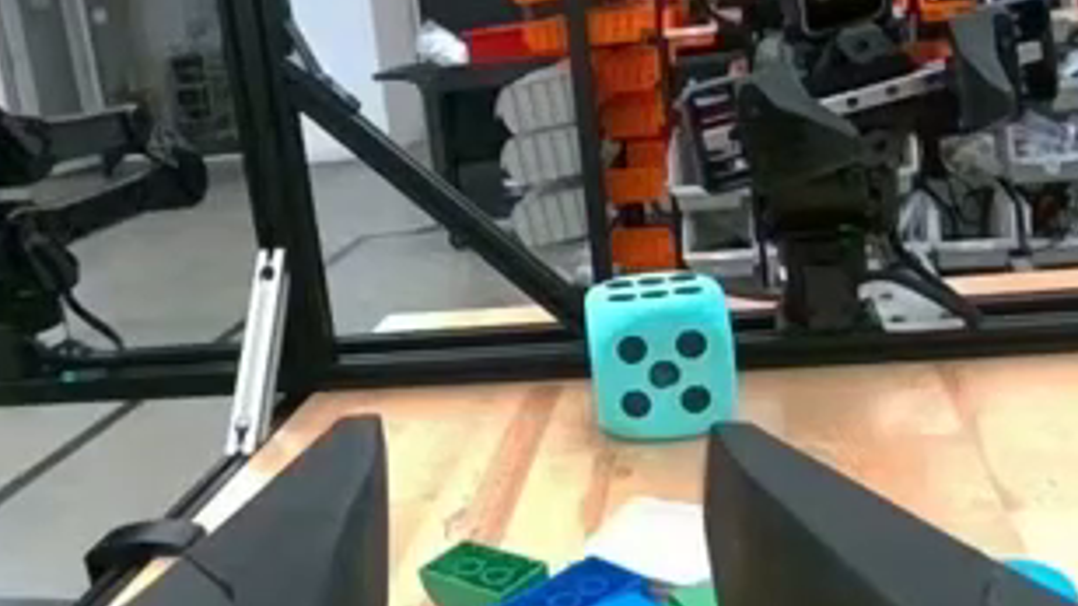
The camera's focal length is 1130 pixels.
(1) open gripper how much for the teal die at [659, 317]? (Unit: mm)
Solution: About 78 mm
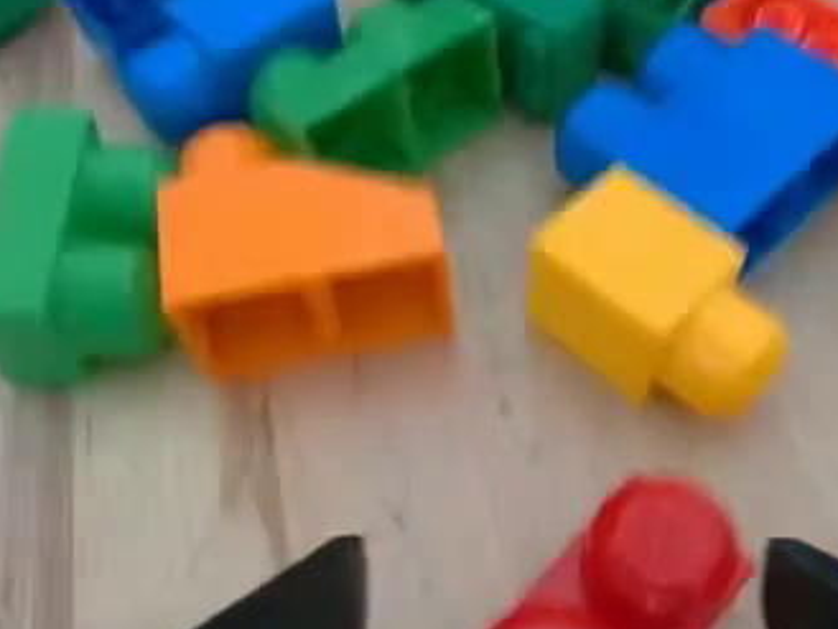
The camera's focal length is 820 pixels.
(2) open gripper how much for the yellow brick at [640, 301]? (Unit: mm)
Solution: About 40 mm
